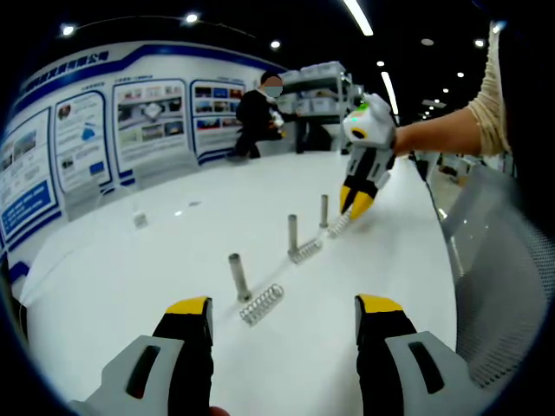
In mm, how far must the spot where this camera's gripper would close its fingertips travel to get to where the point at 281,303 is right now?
74

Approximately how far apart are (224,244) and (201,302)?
0.671ft

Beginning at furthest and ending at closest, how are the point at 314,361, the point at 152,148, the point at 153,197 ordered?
the point at 152,148 > the point at 153,197 > the point at 314,361

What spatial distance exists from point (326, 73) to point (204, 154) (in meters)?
2.01

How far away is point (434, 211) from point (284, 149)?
1572mm

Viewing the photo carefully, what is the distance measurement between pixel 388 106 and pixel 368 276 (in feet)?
0.82

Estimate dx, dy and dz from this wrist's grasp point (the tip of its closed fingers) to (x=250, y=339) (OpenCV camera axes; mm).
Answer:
(-31, 58, 23)

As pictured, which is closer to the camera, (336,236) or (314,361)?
(314,361)

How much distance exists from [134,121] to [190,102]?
2.500ft

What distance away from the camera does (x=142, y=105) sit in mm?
1347

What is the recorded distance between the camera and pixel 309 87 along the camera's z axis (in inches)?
95.24

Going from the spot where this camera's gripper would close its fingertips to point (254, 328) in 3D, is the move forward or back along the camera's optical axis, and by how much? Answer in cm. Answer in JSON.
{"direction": "forward", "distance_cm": 3.6}

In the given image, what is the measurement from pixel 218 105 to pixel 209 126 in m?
0.35

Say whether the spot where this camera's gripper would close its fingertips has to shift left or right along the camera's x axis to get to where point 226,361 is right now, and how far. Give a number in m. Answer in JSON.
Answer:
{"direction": "left", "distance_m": 0.050}

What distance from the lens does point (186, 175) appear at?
1.01 meters

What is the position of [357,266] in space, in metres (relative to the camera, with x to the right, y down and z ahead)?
(0.103, 0.071, 0.222)

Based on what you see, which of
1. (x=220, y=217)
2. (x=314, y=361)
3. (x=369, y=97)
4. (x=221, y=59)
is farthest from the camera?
(x=221, y=59)

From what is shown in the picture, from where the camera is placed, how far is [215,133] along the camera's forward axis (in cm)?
225.4

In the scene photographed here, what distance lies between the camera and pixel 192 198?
54.2 cm

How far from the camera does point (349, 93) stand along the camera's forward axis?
218.2 cm

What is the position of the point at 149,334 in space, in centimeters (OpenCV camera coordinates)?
(-14.0, 13.0, 12.6)

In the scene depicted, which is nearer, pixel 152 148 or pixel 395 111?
pixel 152 148

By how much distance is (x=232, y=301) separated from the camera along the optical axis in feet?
0.60

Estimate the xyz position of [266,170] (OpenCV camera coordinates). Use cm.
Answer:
(-6.8, -21.0, 88.8)

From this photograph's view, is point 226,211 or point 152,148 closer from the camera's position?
point 226,211

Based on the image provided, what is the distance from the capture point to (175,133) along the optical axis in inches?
71.36

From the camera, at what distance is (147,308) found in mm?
158
